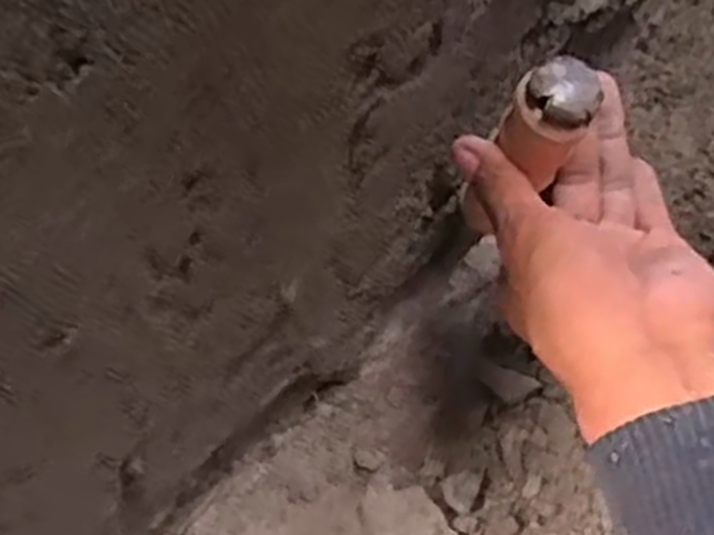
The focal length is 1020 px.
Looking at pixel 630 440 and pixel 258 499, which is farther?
pixel 258 499

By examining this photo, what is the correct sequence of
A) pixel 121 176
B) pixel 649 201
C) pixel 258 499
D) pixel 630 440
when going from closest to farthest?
1. pixel 121 176
2. pixel 630 440
3. pixel 649 201
4. pixel 258 499

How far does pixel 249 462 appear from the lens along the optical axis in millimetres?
511

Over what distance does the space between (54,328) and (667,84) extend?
34.4 centimetres

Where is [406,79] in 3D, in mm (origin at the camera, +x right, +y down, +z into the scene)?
(18, -67, 380)

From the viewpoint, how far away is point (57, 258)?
11.79 inches

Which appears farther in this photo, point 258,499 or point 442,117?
point 258,499

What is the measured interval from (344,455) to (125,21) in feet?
1.014

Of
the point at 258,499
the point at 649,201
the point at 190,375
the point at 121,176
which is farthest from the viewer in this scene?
the point at 258,499

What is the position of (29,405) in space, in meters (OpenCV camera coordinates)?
(-0.107, 0.046, 0.335)

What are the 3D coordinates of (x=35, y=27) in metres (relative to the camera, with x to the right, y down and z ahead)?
(-0.074, -0.054, 0.245)

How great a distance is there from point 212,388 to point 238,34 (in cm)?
17.8

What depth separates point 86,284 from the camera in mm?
317

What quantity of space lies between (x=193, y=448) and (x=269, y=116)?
177 millimetres

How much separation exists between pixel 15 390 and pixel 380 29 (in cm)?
16.6

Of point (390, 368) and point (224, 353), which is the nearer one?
point (224, 353)

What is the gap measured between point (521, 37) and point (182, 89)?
0.182 metres

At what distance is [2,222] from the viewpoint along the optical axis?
0.901 ft

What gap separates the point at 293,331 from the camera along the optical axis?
0.444m

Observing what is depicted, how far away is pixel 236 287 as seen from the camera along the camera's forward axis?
0.387 meters

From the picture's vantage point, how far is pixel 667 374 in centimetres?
34.0

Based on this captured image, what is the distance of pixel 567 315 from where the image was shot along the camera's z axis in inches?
14.36

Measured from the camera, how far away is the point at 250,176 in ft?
1.130
